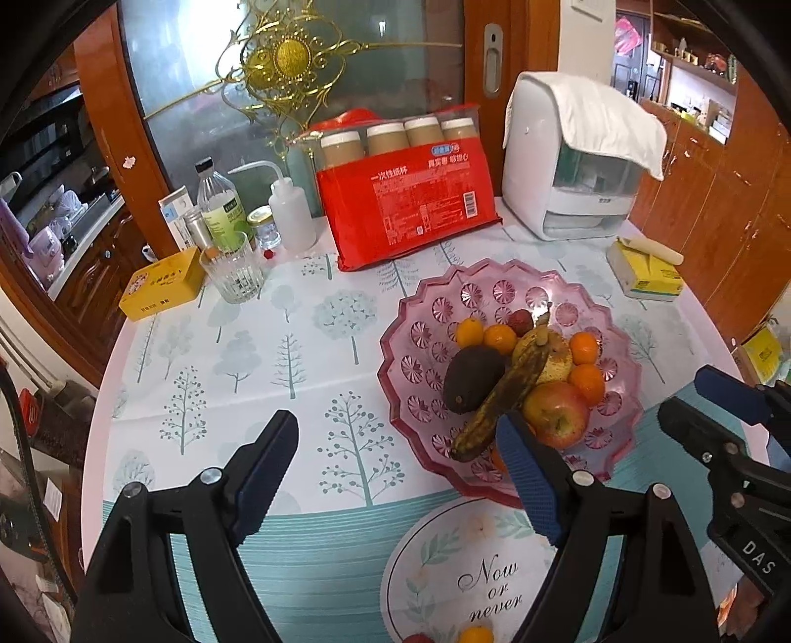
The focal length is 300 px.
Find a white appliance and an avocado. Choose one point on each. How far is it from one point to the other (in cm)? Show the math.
White appliance: at (564, 193), depth ≈ 38.1 cm
Avocado: at (476, 369), depth ≈ 28.1 cm
Offset across the image ≈ 31.5 cm
Depth offset = 38.1 - 28.1 = 10.0 cm
Straight-line distance = √(offset across the image² + depth offset²) = √(31.5² + 10.0²) = 33.0 cm
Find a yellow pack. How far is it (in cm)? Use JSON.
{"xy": [171, 282], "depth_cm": 41.6}
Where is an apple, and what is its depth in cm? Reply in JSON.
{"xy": [556, 411], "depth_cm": 23.2}
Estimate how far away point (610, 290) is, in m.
0.41
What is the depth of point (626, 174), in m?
0.37
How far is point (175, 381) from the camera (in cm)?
35.3
